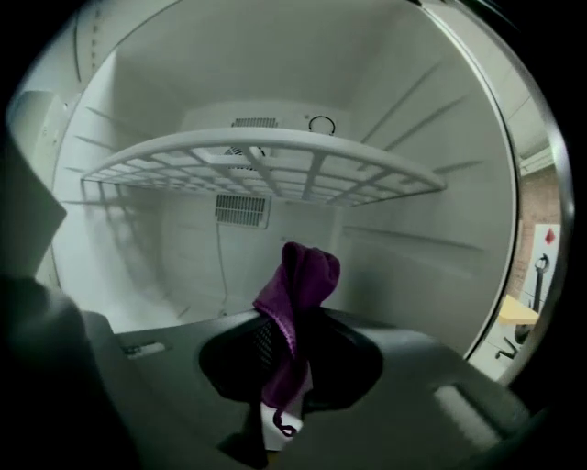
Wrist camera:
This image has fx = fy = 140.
the point at (289,330) camera range	7.9 cm
nearer of the point at (331,118) and the point at (383,137)	The point at (383,137)
est. distance the point at (383,137) to the point at (211,230)	28.1 cm
farther one between the point at (287,110) and the point at (391,138)	The point at (287,110)
lens-to-point at (211,230) distance	22.4 cm
depth at the point at (316,228)	21.7 cm
